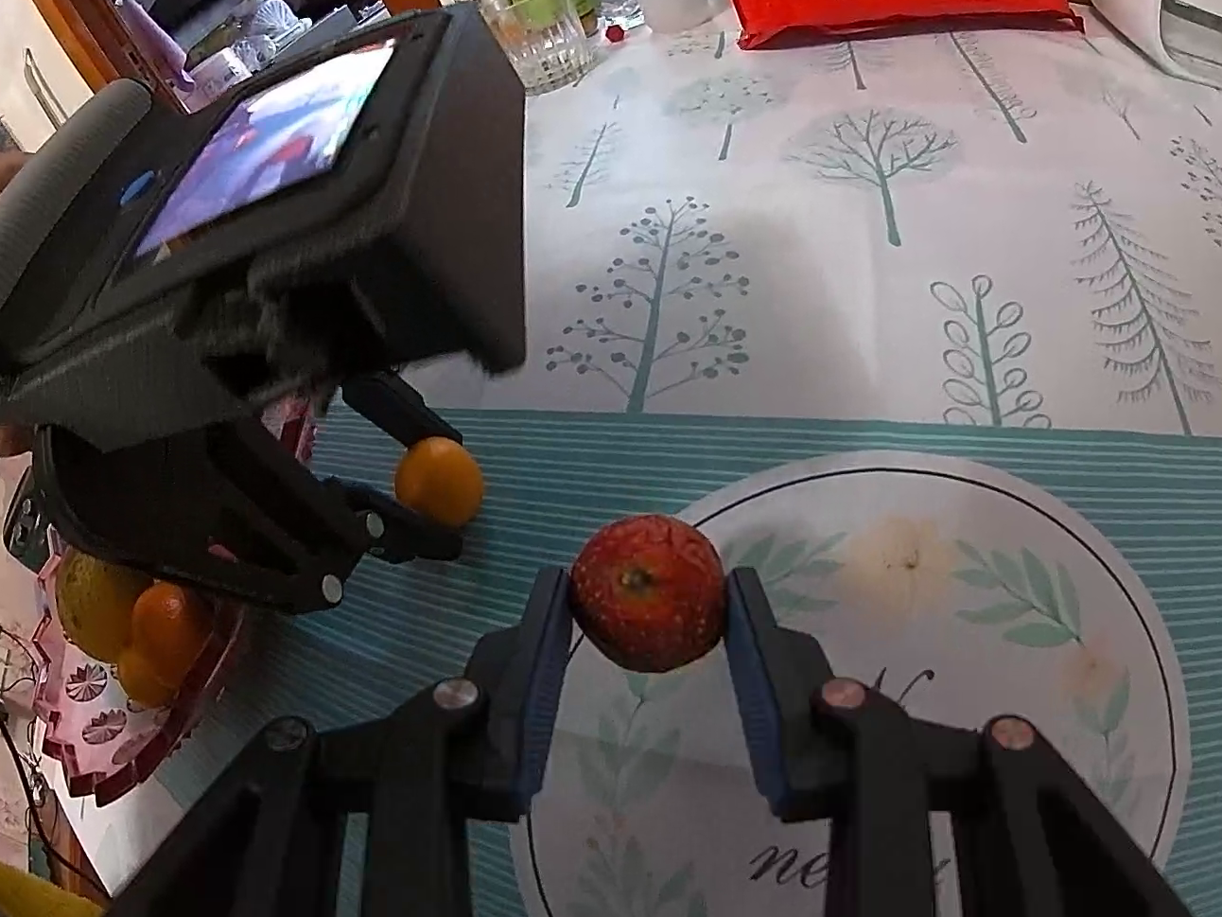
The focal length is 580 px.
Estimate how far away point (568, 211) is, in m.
0.30
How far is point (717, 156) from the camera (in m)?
0.29
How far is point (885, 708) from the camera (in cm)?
7.3
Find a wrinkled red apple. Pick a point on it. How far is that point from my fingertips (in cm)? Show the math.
Where the fingertips would meet: at (651, 592), depth ≈ 12.9 cm
Wrinkled red apple: at (647, 593), depth ≈ 10.6 cm
Ahead = object depth - fingertip depth = 10.6 - 12.9 = -2.3 cm
Right of the fingertips ≈ -0.1 cm
Down from the fingertips ≈ -0.6 cm
Straight-line distance = √(ahead² + right² + down²) = √((-2.3)² + (-0.1)² + (-0.6)²) = 2.4 cm
